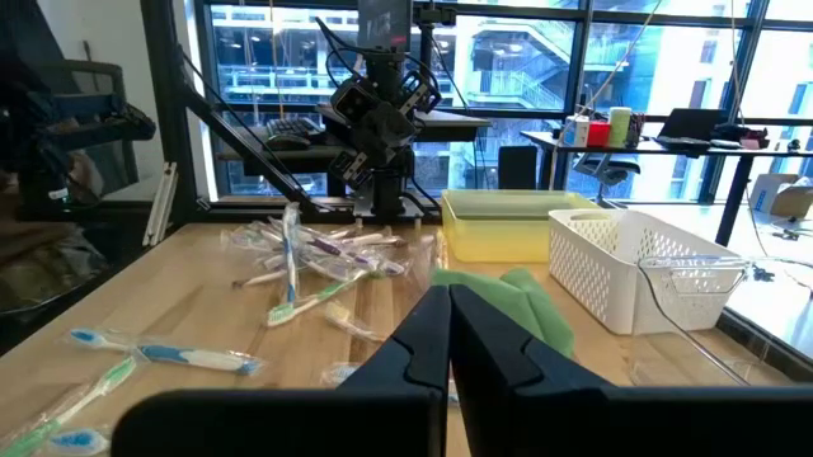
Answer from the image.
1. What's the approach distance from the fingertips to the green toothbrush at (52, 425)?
Roughly 13.0 cm.
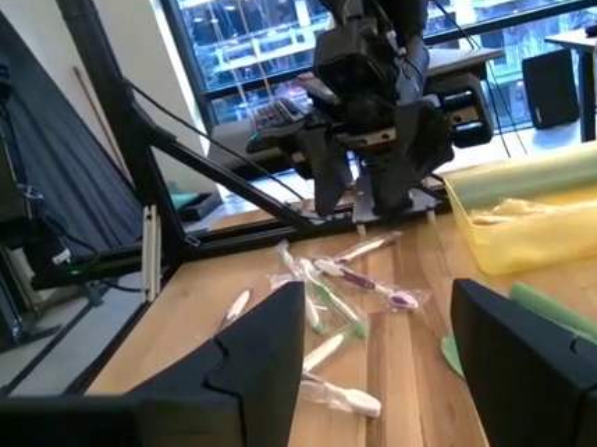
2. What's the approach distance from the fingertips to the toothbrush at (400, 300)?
Roughly 33.2 cm.
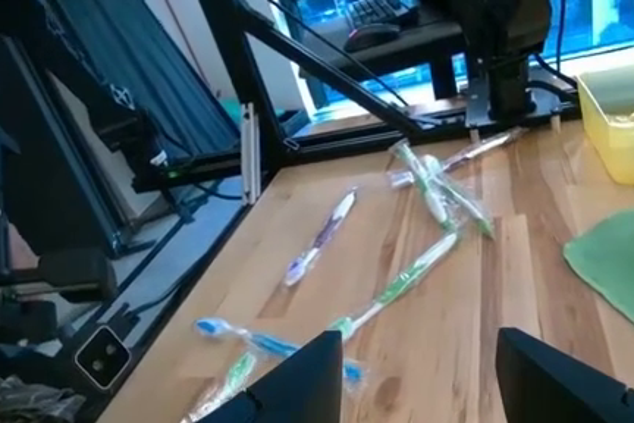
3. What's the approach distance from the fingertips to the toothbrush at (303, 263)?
Roughly 36.9 cm.
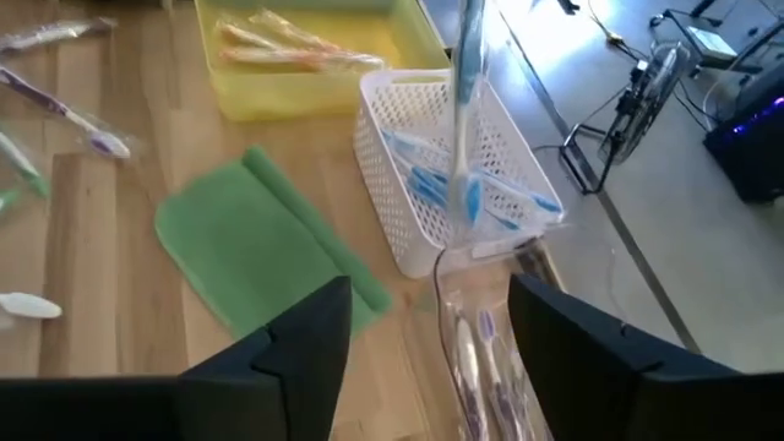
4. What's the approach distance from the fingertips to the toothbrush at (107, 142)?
Roughly 24.6 cm.
